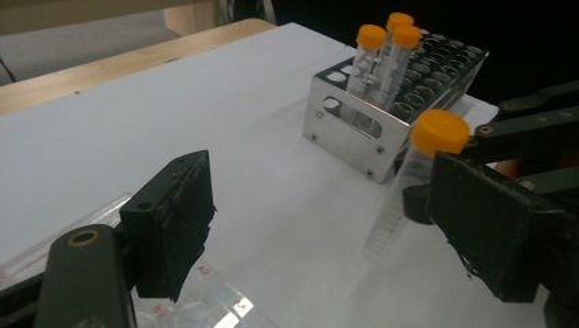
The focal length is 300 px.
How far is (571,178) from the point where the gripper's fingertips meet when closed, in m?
0.105

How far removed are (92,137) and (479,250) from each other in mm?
332

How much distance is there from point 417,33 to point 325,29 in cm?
109.3

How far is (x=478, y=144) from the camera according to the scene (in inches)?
5.77

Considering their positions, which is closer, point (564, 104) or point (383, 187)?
point (564, 104)

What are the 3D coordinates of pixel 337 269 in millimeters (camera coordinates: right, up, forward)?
(37, -80, 223)

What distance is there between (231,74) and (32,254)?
296mm

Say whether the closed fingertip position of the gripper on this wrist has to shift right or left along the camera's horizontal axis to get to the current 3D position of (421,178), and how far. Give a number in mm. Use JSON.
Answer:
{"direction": "right", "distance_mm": 51}

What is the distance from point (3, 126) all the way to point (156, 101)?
0.466 feet

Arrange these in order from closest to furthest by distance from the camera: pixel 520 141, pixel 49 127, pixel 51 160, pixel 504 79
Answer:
pixel 520 141 < pixel 51 160 < pixel 49 127 < pixel 504 79

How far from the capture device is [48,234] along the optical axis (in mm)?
216

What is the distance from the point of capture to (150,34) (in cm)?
203.2

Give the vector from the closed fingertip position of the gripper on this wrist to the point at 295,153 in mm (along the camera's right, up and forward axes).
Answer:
(-3, 13, 198)

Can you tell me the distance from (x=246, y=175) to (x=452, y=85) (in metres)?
0.230

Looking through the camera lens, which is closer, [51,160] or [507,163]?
[507,163]

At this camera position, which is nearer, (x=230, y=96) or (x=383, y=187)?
(x=383, y=187)

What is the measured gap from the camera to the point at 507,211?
0.222 feet

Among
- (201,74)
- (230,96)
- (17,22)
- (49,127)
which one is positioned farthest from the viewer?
(17,22)

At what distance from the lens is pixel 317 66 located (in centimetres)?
45.8

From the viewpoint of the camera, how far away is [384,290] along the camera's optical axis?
0.215m

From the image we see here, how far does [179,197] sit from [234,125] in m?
0.266

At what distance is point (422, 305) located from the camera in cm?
21.0

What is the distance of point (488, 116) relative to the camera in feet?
1.314

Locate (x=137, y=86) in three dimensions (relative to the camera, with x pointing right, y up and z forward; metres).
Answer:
(-0.187, 0.095, 0.363)

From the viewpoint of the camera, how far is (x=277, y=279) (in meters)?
0.212

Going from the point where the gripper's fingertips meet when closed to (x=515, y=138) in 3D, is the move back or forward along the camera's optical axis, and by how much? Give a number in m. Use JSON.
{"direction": "forward", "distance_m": 0.032}

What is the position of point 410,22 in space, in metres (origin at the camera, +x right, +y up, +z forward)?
(0.105, 0.123, 0.256)
